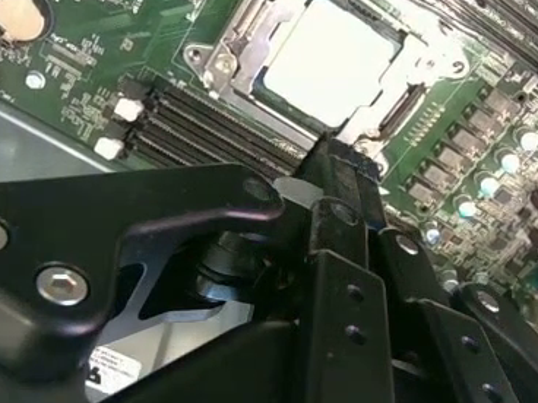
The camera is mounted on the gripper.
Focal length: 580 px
Looking at the picture, what's the actual width of the cpu?
[A] 0.077 m
[B] 0.241 m
[C] 0.044 m
[D] 0.136 m
[C] 0.044 m
What distance is the cpu from the camera at?
[A] 0.154 m
[B] 0.235 m
[C] 0.101 m
[D] 0.066 m
[B] 0.235 m
